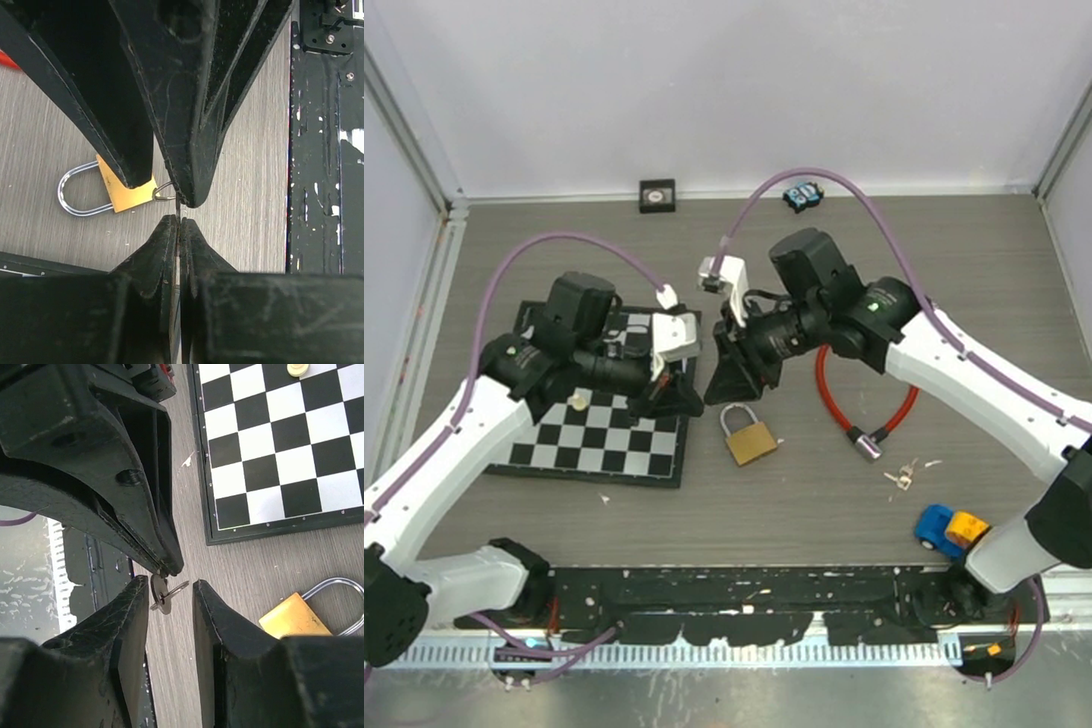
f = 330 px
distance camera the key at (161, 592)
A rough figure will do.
The depth of the key at (161, 592) is 15 centimeters.
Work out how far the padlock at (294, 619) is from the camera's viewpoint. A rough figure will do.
In camera coordinates, the padlock at (294, 619) has a depth of 33 centimeters.
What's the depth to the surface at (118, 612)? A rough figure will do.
The surface at (118, 612) is at a depth of 10 centimeters.
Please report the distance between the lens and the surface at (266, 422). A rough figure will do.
The surface at (266, 422) has a depth from the camera of 35 centimeters.
